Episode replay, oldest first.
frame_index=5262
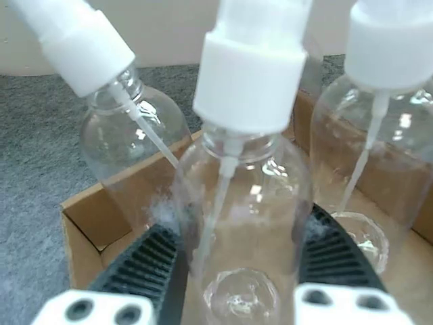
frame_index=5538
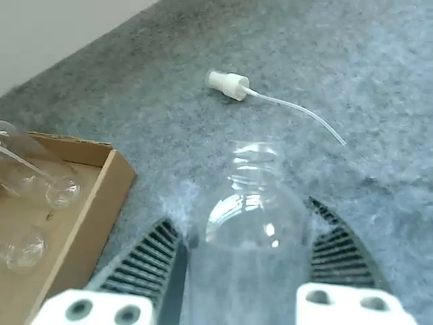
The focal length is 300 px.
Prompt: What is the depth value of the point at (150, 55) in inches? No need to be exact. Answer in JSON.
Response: {"estimate_in": 14}

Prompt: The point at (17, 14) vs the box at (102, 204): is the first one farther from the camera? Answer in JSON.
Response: {"estimate": true}

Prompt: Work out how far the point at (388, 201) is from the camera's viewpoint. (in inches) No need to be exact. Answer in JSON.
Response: {"estimate_in": 9}

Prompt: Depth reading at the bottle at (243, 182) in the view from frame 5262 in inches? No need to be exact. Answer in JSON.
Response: {"estimate_in": 3}

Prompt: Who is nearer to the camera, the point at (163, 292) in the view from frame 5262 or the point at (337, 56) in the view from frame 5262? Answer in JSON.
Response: {"estimate": "point at (163, 292) in the view from frame 5262"}

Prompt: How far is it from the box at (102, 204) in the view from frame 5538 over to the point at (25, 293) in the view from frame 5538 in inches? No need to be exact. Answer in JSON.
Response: {"estimate_in": 4}

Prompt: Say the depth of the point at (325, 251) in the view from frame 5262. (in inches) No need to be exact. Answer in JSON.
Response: {"estimate_in": 3}

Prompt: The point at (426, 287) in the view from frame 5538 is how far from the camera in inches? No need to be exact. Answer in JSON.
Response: {"estimate_in": 7}

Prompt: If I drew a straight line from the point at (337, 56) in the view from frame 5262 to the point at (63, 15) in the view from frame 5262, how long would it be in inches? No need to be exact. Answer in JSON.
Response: {"estimate_in": 10}

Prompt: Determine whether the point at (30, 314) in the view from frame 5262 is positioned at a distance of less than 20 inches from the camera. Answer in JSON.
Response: {"estimate": true}

